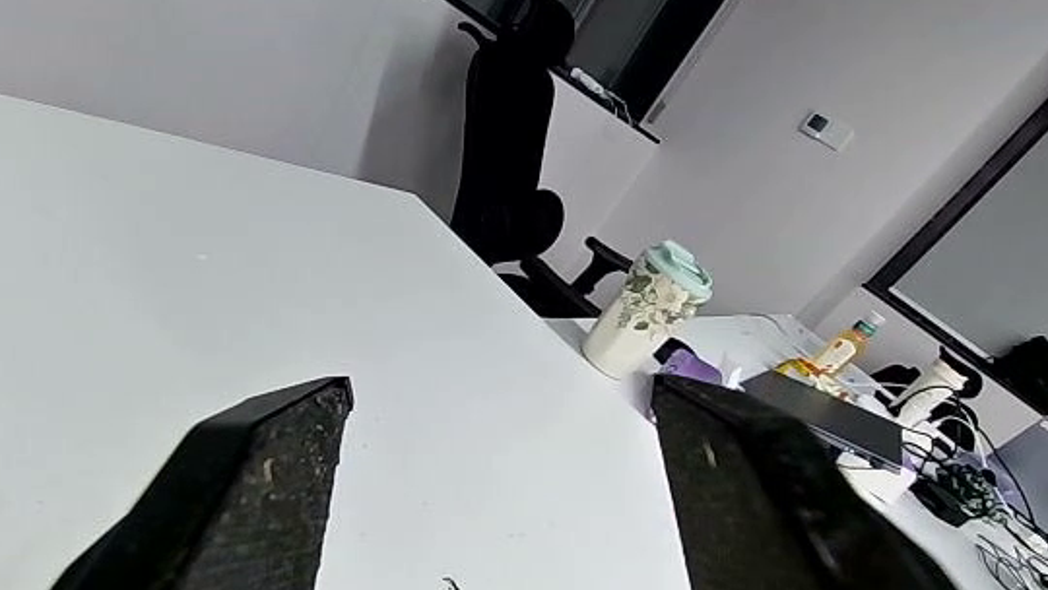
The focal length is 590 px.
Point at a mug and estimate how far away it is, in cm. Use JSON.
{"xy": [653, 305], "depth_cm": 61.5}
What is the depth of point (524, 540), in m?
0.370
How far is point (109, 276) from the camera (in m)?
0.348
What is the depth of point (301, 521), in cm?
8.2
